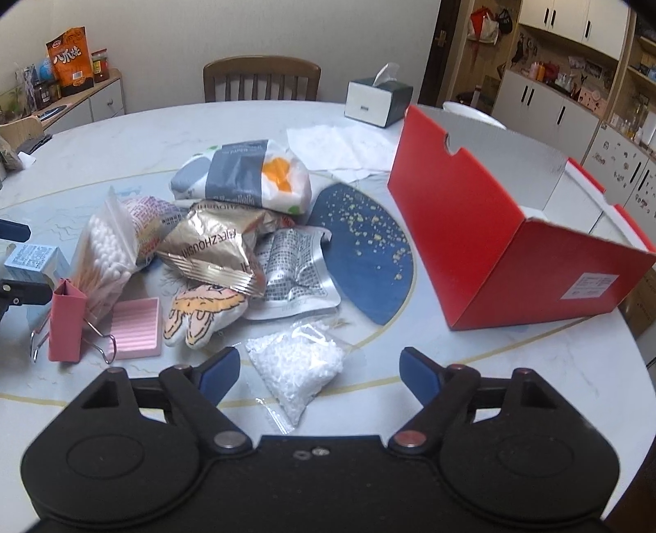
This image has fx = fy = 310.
- If I drew a straight line from the red box near x=504, y=246 to the silver pouch near x=291, y=275, how long would it be? Measure in cm. Tell me briefly.
- Around 14.4 cm, point to point.
- Tell me if the dark blue mat near x=369, y=250 is nearer to the camera than 10 cm.
- no
- Find which of the cartoon-print mitt near x=201, y=316 and the wooden chair near x=260, y=74 lies farther from the camera. Tell me briefly.
- The wooden chair lies farther out.
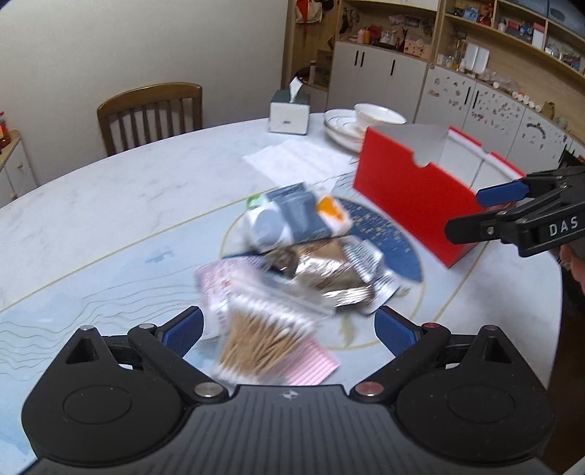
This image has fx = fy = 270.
- If I drew a straight line from the point at x=214, y=347 to the red box near x=413, y=197, how long would it be? Measure in cm. Tell me briefly.
- Around 30.1 cm, point to point.
- Tell me if the red box near x=413, y=197 is nearer to the camera than 20 cm.
- no
- Find which of the point at x=316, y=301 and the point at x=238, y=189 lies farther from the camera. Tell me briefly.
- The point at x=238, y=189 lies farther out.
